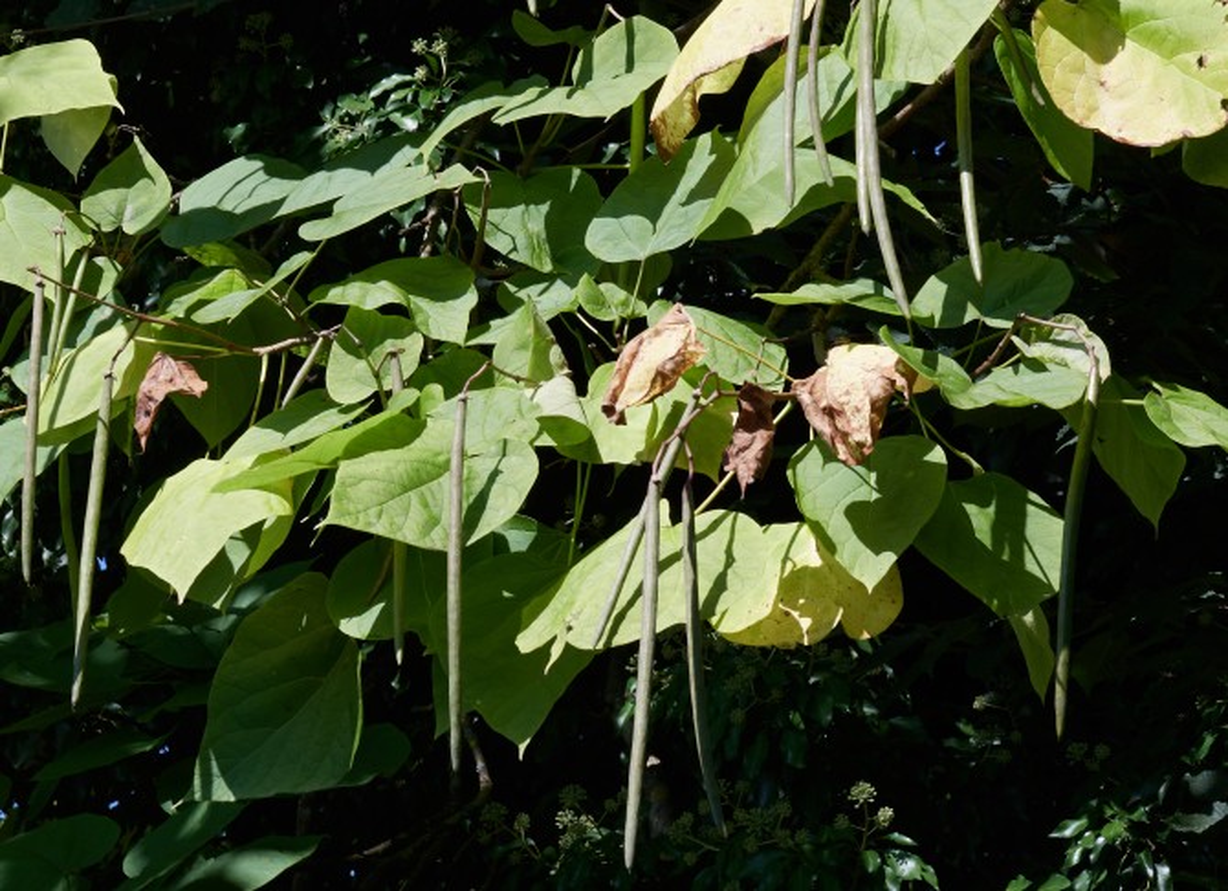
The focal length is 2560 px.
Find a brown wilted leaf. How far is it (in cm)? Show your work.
Pixel: (853, 396)
Edges: (827, 442), (884, 347)
Size in pixels = sqrt((884 - 827)^2 + (442 - 347)^2) = 111 px
Actual size ≈ 8.9 cm
Distance = focal length * actual size / size in pixels = 2560 * 8.9 / 111 = 205.3 cm
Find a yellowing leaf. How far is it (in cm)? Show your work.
Pixel: (818, 596)
Edges: (776, 593), (902, 605)
Size in pixels = sqrt((902 - 776)^2 + (605 - 593)^2) = 127 px
Actual size ≈ 10.9 cm
Distance = focal length * actual size / size in pixels = 2560 * 10.9 / 127 = 219.7 cm
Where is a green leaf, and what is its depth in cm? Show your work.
Pixel: (717, 585)
Edges: (525, 624), (765, 558)
Size in pixels = sqrt((765 - 525)^2 + (624 - 558)^2) = 249 px
Actual size ≈ 20.7 cm
Distance = focal length * actual size / size in pixels = 2560 * 20.7 / 249 = 212.8 cm
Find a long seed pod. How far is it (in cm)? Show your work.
Pixel: (455, 576)
Edges: (455, 781), (481, 367)
Size in pixels = sqrt((481 - 455)^2 + (781 - 367)^2) = 415 px
Actual size ≈ 33.0 cm
Distance = focal length * actual size / size in pixels = 2560 * 33.0 / 415 = 203.6 cm
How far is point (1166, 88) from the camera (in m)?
2.094
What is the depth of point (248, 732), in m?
2.312
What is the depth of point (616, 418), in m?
2.113
